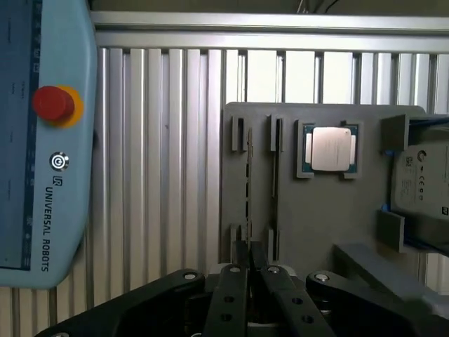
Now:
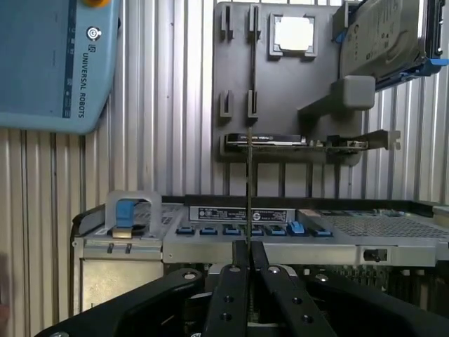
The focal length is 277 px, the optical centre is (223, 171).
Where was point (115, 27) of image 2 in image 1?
[89, 150]
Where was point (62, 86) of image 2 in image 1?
[20, 226]
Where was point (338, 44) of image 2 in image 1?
[388, 157]
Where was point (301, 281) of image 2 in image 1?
on the gripper
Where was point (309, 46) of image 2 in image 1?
[350, 165]
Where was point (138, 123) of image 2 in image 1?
[123, 258]
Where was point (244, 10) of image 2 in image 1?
[262, 114]
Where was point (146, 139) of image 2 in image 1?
[133, 279]
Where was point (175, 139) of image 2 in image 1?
hidden
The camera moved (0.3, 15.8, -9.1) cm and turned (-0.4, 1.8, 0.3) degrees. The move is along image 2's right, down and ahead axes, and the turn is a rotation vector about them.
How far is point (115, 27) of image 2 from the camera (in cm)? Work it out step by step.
Same point in image 1: (89, 150)
Lens distortion: small
Corrected for the turn = (89, 150) rotated by (0.4, -1.8, -0.3) degrees = (78, 148)
Parallax in y = 148 − 27 = 121 px
Pixels from centre = 148 − 171 = -23 px
Depth = (focal length × move down − pixels from centre × move ahead) / parallax = (277 × 15.8 − (-23) × (-9.1)) / 121 = (4376.6 − 209.3) / 121 = 4167.3 / 121 = 34.4 cm
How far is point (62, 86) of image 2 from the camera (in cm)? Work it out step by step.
Same point in image 1: (20, 226)
Lens distortion: small
Corrected for the turn = (20, 226) rotated by (0.4, -1.8, -0.3) degrees = (7, 226)
Parallax in y = 226 − 86 = 140 px
Pixels from centre = 226 − 171 = 55 px
Depth = (focal length × move down − pixels from centre × move ahead) / parallax = (277 × 15.8 − 55 × (-9.1)) / 140 = (4376.6 − (-500.5)) / 140 = 4877.1 / 140 = 34.8 cm
